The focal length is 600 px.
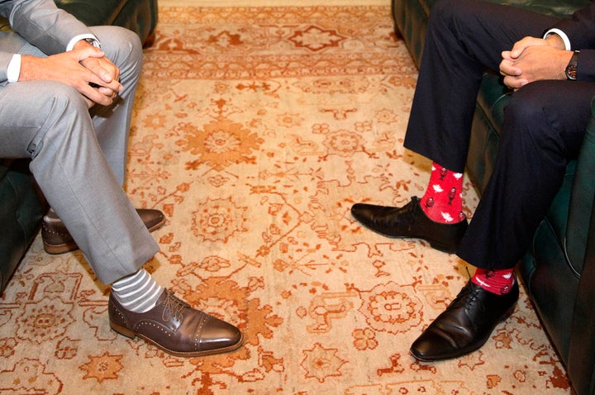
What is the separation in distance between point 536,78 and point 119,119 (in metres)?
1.07

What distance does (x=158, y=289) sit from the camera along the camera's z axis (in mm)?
1478

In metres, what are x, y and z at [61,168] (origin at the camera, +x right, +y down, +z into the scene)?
(-0.48, -0.06, 1.22)

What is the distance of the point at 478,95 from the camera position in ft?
5.73

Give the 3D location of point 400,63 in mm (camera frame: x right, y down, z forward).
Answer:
(453, -591, 2650)

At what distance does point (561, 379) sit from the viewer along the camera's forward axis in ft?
4.64

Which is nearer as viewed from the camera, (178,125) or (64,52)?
(64,52)

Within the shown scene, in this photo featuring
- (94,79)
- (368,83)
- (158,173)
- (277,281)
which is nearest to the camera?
(94,79)

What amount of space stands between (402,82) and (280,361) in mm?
1463

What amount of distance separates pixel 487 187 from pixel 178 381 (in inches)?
33.1

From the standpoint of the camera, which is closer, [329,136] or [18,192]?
[18,192]

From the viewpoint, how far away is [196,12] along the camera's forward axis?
123 inches

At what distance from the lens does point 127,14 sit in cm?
236

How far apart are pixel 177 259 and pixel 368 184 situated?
679 mm

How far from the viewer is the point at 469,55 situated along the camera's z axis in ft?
5.29

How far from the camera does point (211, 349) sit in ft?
4.81

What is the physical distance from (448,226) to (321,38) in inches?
57.9

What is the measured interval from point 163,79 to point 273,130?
0.61 metres

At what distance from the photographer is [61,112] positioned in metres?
1.22

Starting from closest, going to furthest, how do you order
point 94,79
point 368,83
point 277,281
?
point 94,79, point 277,281, point 368,83

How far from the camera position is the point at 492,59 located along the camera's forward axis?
159 centimetres

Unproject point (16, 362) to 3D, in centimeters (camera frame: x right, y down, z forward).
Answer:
(-68, 40, 145)

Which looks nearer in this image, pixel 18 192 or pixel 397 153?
pixel 18 192
